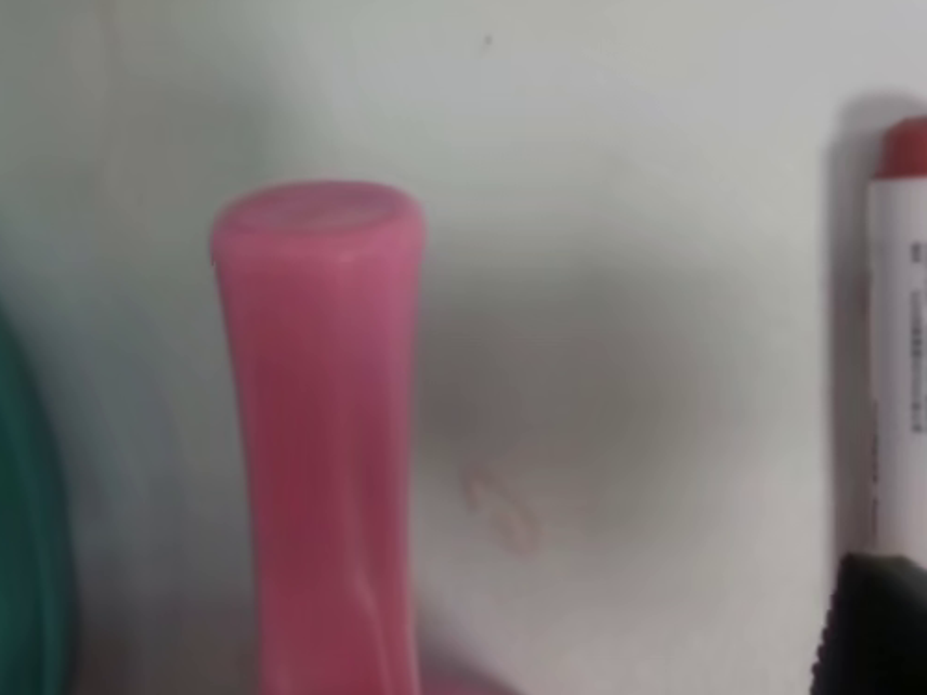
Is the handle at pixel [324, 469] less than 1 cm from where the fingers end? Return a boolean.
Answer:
False
